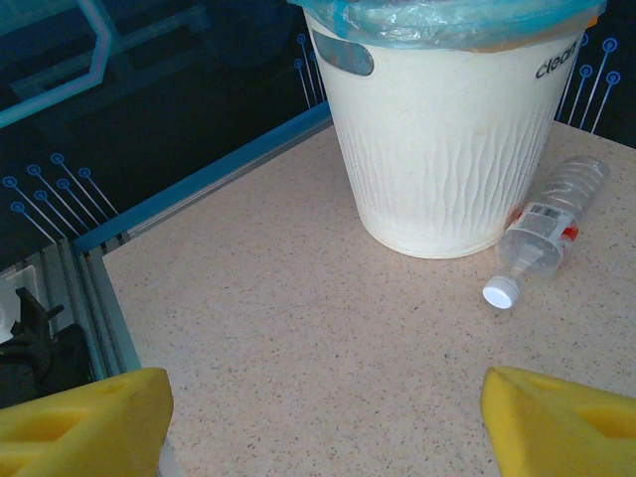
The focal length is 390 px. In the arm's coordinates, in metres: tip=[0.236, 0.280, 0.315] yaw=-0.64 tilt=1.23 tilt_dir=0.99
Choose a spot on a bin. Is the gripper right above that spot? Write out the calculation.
Bin: at (447, 149)
Going straight down, the gripper lands: below the picture
Error right in the picture ≈ 0.093 m
Error up in the picture ≈ 0.266 m
Picture right, in the arm's axes = (cos(yaw), sin(yaw)) = (cos(-0.64), sin(-0.64)) = (0.802, -0.597)
Picture up, in the arm's axes = (-sin(yaw), cos(yaw)) = (0.597, 0.802)
Move = error right × picture right + error up × picture up = 0.093 × (0.802, -0.597) + 0.266 × (0.597, 0.802) = (0.233, 0.158) m
New position = tip + move = (0.236, 0.280) + (0.233, 0.158) = (0.469, 0.438) m
Length of the move = √(0.233² + 0.158²) = 0.282 m
Lined up (within 0.02 m)? 0.282 ≥ 0.02, so no
